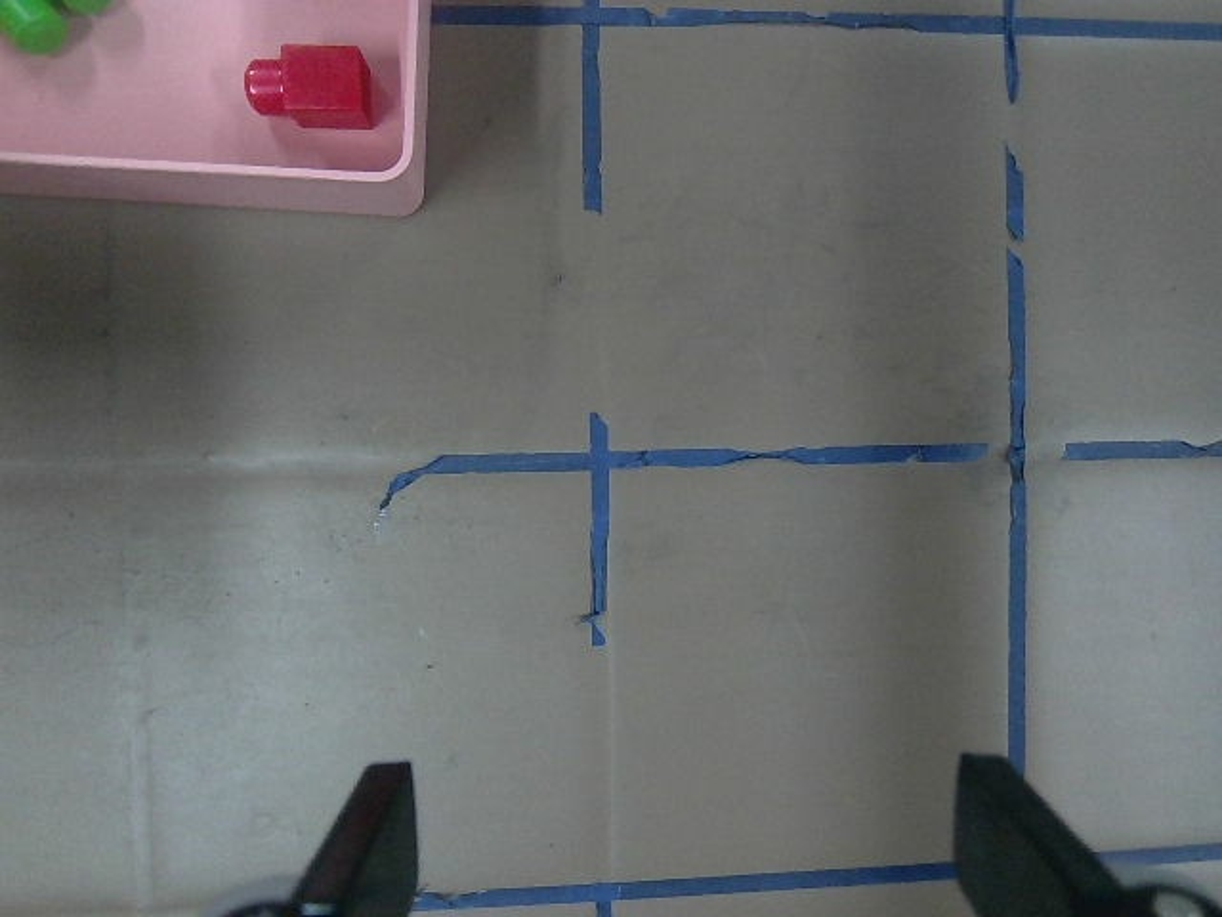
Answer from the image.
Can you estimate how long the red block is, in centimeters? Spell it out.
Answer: Six centimetres
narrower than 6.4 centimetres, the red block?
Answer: Yes
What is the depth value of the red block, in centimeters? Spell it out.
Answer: Forty-four centimetres
